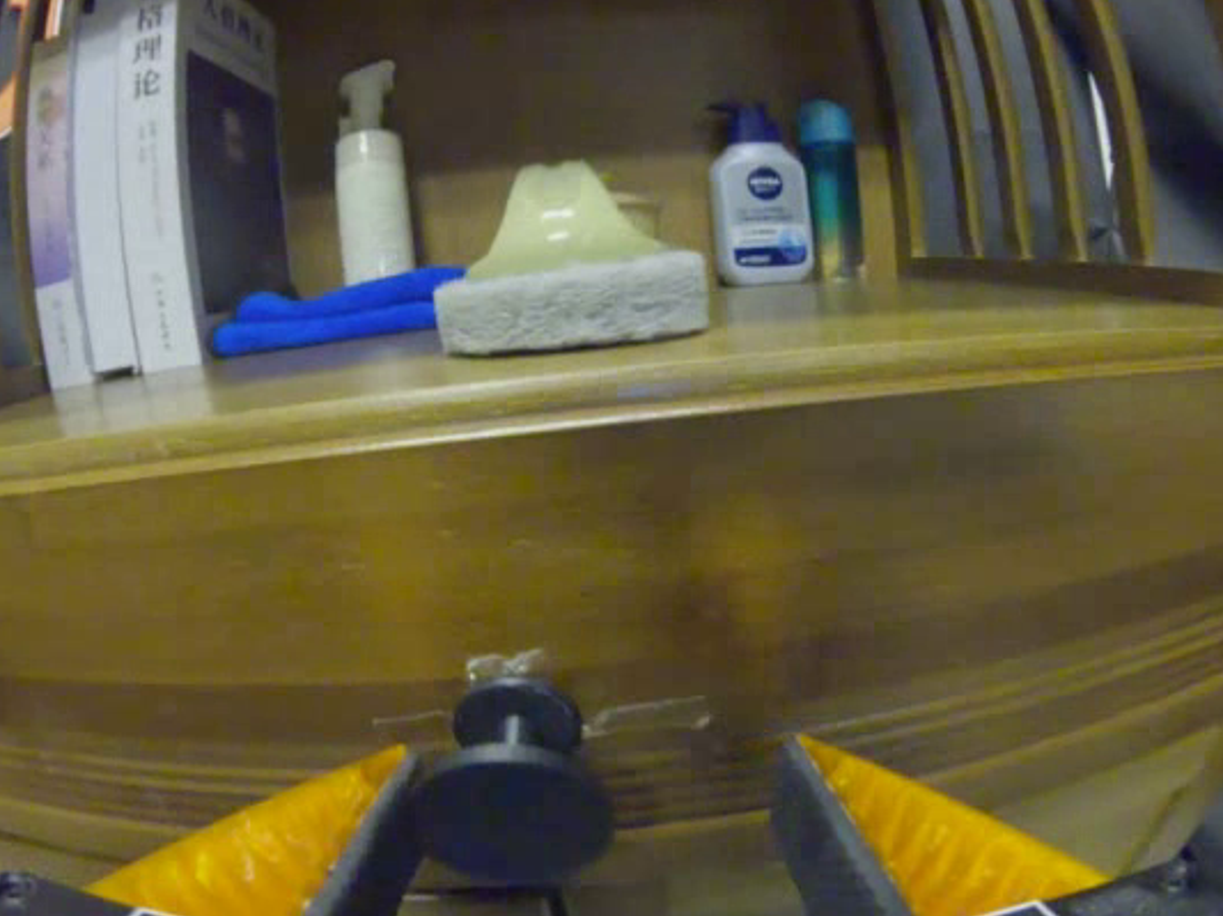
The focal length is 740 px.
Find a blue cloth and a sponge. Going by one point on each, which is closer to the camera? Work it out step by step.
Blue cloth: pixel (391, 304), depth ≈ 32.9 cm
Sponge: pixel (586, 304), depth ≈ 17.2 cm
Comparison: 17.2 < 32.9
Closer: sponge
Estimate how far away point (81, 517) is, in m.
0.130
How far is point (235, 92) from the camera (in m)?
0.341
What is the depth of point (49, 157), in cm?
27.1
